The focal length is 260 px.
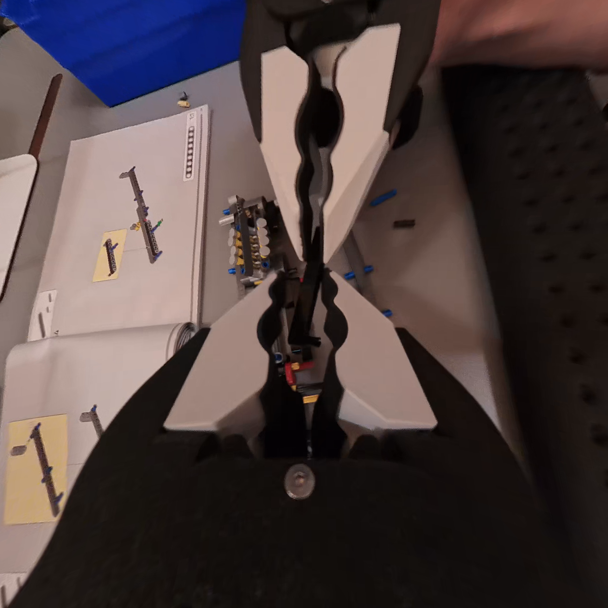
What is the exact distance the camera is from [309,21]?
118 millimetres

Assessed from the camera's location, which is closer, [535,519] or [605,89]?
[535,519]

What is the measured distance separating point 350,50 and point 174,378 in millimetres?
151

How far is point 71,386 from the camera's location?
22.7cm

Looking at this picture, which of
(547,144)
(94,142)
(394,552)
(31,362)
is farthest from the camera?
(94,142)

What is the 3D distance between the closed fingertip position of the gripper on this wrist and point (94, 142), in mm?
364

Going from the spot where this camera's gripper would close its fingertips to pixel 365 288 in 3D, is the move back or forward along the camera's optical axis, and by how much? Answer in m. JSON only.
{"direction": "forward", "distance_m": 0.051}

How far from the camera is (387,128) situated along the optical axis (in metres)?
0.112

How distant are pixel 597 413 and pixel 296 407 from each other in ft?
0.578

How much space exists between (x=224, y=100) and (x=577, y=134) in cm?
33.4

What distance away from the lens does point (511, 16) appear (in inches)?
6.61

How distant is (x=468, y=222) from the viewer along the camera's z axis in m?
0.207

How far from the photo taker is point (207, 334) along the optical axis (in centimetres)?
9.3

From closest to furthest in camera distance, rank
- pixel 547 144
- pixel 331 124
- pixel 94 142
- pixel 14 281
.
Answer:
pixel 331 124, pixel 547 144, pixel 14 281, pixel 94 142

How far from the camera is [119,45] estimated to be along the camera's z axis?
0.278m

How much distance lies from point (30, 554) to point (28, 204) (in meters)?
0.368

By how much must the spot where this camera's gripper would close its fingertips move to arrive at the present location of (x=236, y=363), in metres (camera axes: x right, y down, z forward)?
(-0.022, 0.033, -0.072)

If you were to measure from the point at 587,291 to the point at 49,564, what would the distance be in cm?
25.4

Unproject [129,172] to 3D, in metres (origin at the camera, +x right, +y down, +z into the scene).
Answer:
(-0.202, -0.152, 0.295)

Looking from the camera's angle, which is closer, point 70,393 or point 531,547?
point 531,547

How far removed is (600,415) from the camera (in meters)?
0.143

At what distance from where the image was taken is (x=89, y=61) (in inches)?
11.23

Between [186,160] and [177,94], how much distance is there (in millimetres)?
111

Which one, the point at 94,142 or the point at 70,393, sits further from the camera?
the point at 94,142

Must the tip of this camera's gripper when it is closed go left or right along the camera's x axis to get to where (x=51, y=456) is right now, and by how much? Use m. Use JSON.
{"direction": "left", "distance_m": 0.219}

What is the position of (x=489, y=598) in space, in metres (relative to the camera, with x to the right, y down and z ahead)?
(0.027, 0.043, 0.037)

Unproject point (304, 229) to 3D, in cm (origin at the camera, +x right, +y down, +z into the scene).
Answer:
(0.0, -3.9, 13.3)
